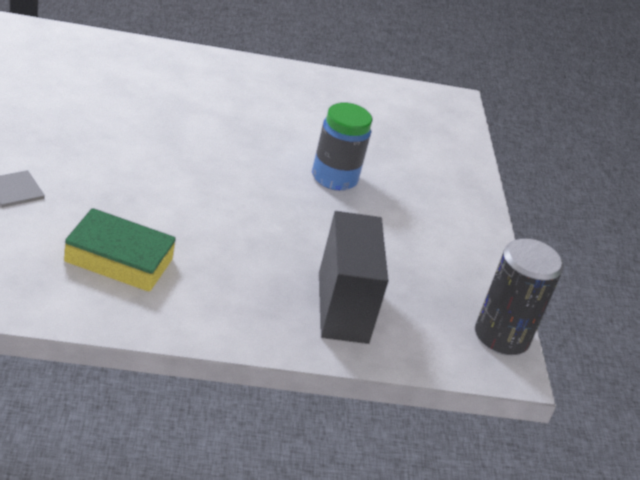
Which of the jar near column 342, row 146 and the box near column 352, row 277 is at the greater distance from the camera?
A) the box B) the jar
Answer:
B
Estimate the camera's range to the spot at column 551, row 317.
A) 3.97 meters B) 5.97 meters C) 1.76 meters D) 2.64 meters
Answer:
D
Which of the spot at column 52, row 5 and the spot at column 10, row 189 is at the front, depth-wise?
A) the spot at column 52, row 5 B) the spot at column 10, row 189
Answer:
B
Now determine: the spot at column 391, row 448 or the spot at column 518, row 286, which is farther from the camera?
A) the spot at column 391, row 448 B) the spot at column 518, row 286
Answer:
A
